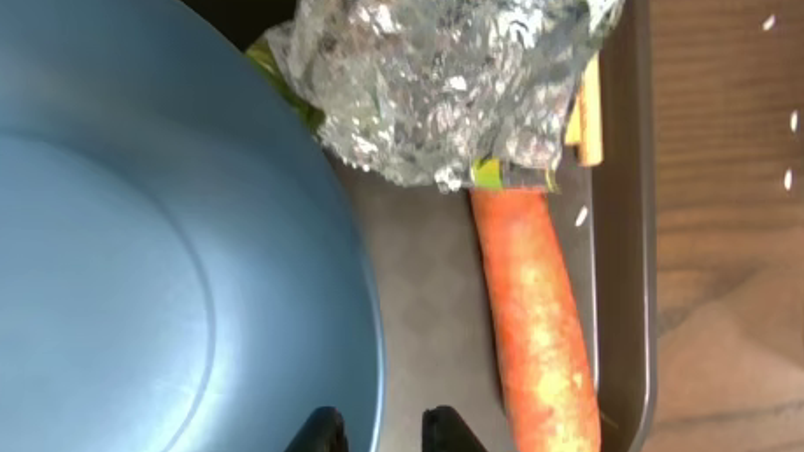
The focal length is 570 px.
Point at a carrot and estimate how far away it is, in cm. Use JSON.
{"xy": [542, 347], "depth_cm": 17.2}
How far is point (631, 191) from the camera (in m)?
0.190
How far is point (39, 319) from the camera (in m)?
0.155
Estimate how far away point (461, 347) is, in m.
0.194
